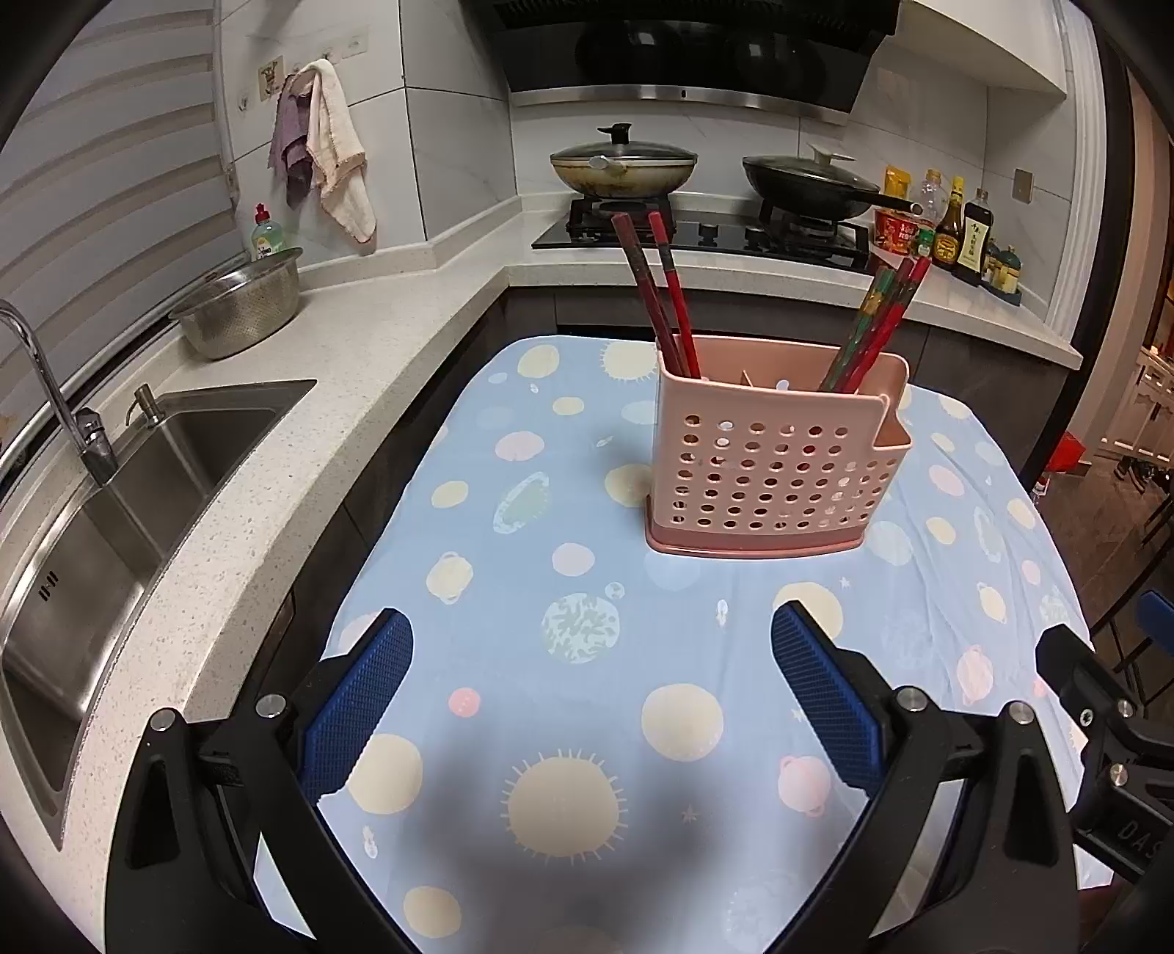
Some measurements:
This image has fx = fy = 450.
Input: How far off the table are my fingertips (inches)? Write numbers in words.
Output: Six inches
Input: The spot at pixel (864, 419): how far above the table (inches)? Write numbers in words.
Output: Five inches
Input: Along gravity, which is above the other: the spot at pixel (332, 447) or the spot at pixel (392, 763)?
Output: The spot at pixel (332, 447)
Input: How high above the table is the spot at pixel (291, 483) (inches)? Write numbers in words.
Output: Two inches
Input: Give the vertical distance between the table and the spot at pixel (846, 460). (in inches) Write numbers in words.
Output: Four inches
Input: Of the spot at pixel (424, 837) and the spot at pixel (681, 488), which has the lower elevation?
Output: The spot at pixel (424, 837)
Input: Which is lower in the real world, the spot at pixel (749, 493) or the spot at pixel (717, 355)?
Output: The spot at pixel (749, 493)
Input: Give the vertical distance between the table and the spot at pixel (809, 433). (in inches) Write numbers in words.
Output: Four inches
